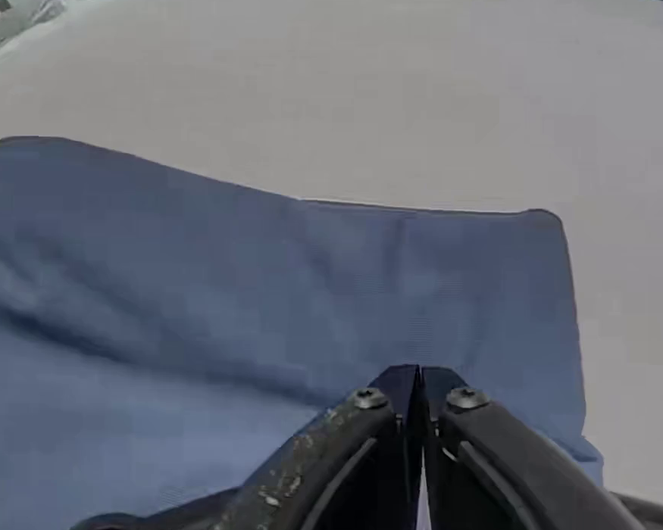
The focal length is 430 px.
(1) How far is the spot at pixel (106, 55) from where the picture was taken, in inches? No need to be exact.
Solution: It's 16 in away.
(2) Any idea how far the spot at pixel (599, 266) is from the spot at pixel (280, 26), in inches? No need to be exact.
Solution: The distance is about 15 in.
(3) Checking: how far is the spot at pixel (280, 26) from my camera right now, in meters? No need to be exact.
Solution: Depth: 0.39 m.
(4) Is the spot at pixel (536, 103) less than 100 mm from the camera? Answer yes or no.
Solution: no
